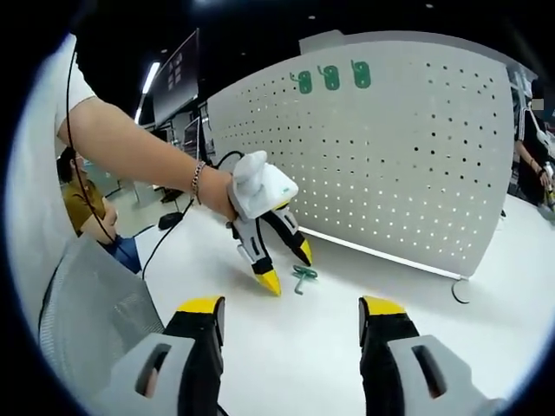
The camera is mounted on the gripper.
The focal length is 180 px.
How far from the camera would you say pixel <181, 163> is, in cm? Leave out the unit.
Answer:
23.3
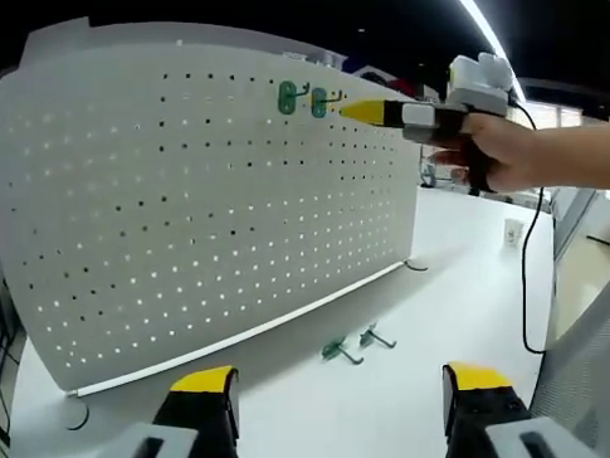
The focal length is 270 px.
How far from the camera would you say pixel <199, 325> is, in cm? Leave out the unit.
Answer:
30.1
